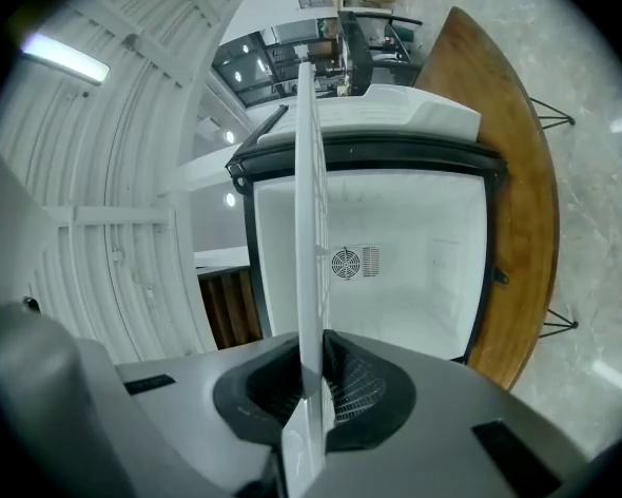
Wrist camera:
The vector from the shelf @ <307, 246> to the spot at <408, 232> has a length of 40.8 centimetres.
The vector from the spot at <188, 165> to the spot at <217, 153> has a length of 38.6 centimetres.
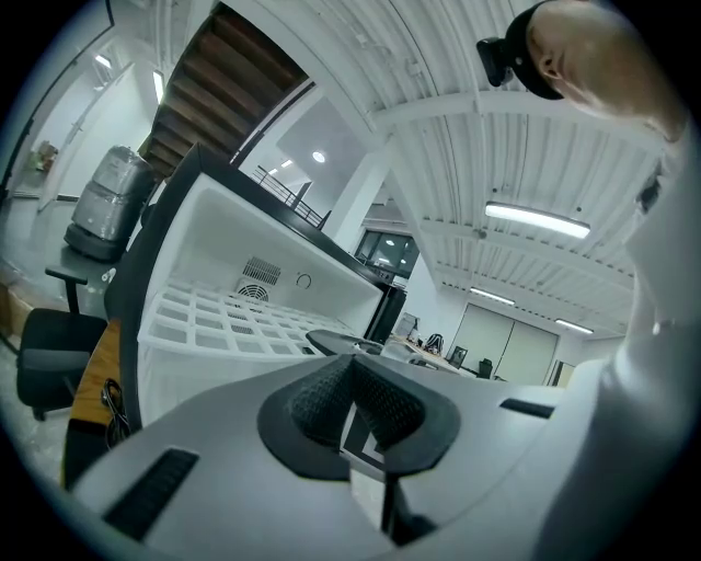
The vector from the spot at <466, 238> to the spot at <240, 158> has a length of 355.2 centimetres.
The vector from the spot at <413, 229> to the spot at <451, 306> has a length of 382.4 centimetres.
